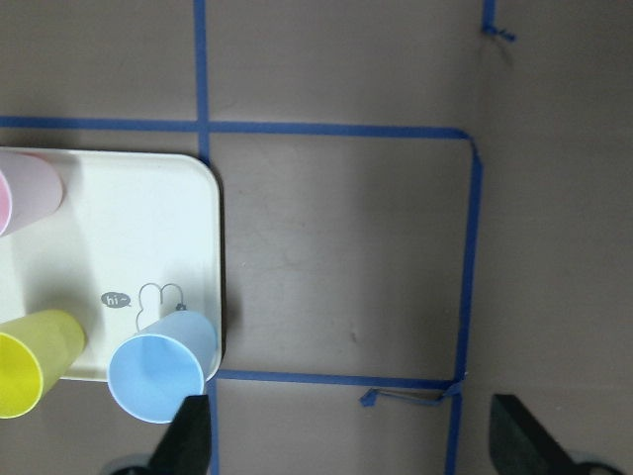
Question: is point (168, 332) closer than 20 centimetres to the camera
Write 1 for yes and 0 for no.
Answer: 0

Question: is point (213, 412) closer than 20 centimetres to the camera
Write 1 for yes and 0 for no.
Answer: 0

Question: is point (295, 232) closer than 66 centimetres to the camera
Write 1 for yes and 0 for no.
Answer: 1

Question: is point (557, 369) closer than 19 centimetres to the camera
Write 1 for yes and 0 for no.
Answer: 0

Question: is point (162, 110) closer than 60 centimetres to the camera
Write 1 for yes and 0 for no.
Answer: 1

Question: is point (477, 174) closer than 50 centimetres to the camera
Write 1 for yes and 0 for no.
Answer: 1

